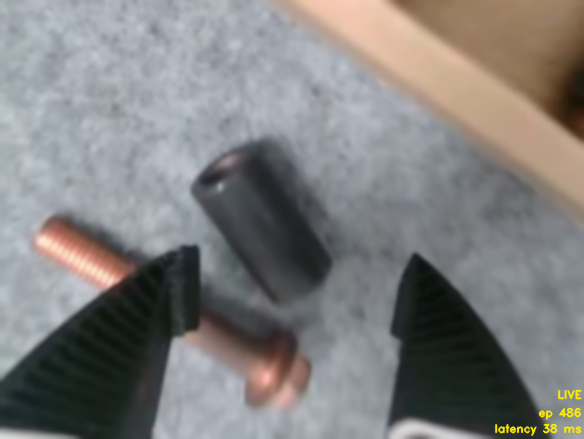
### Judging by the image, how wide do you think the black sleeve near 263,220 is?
about 18 millimetres

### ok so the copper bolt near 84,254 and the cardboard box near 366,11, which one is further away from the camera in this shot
the copper bolt

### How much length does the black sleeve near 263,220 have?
about 37 millimetres

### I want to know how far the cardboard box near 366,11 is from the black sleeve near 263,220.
about 69 millimetres

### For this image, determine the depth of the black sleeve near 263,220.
about 121 millimetres

